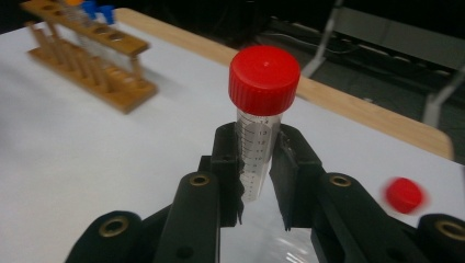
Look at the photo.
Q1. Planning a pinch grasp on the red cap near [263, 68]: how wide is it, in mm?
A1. 16 mm

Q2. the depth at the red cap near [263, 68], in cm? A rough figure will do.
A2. 6 cm

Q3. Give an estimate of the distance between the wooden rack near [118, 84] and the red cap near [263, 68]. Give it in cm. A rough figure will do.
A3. 36 cm

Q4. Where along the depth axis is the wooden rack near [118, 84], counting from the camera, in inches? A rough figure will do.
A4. 14 in

